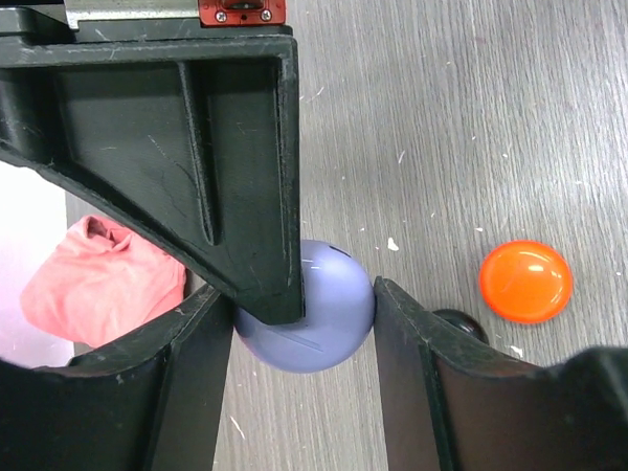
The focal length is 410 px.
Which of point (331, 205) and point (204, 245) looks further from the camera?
point (331, 205)

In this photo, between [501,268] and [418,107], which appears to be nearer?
[501,268]

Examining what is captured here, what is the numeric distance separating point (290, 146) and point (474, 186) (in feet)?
0.679

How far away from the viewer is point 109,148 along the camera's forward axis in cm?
9.8

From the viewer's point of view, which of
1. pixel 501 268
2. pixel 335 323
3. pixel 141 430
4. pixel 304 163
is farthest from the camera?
pixel 304 163

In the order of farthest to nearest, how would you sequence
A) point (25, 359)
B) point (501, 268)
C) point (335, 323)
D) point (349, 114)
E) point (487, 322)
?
point (25, 359) → point (349, 114) → point (487, 322) → point (501, 268) → point (335, 323)

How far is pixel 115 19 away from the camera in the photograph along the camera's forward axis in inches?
3.40

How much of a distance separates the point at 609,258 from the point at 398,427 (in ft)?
0.642

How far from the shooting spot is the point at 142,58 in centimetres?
8.2

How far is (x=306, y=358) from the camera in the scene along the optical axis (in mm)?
141

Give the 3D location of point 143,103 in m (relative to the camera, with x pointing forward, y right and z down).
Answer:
(0.096, -0.040, -0.031)

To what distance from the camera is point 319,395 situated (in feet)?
1.121

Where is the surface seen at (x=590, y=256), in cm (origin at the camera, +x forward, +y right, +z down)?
(23.6, 15.9, 1.2)

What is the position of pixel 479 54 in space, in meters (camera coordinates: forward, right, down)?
(0.271, 0.109, -0.119)

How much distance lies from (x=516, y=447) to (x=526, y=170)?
23.7 centimetres

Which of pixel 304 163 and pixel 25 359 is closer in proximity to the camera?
pixel 304 163

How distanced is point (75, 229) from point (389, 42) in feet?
1.292

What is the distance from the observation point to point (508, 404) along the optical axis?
50mm

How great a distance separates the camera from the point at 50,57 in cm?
7.8

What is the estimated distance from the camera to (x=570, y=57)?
0.795 ft

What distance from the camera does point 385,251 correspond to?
1.014 ft

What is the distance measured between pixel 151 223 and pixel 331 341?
6.9cm

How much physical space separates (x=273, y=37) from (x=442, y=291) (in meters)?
0.236
